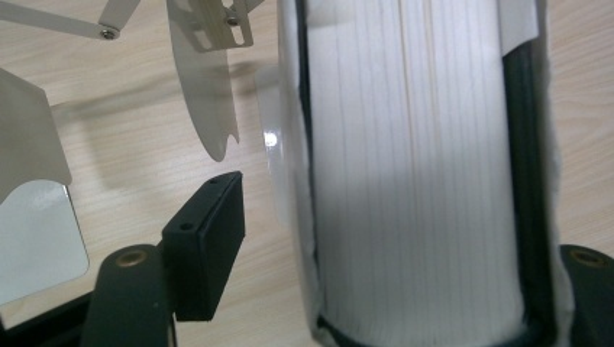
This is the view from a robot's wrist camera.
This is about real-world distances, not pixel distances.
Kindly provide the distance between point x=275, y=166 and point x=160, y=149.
About 94 millimetres, straight-line.
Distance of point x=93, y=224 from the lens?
Looks like 243 millimetres.
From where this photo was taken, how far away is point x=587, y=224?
It's roughly 278 millimetres from the lens.
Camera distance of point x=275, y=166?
Maybe 259 millimetres.
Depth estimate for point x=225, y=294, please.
It's 246 millimetres away.
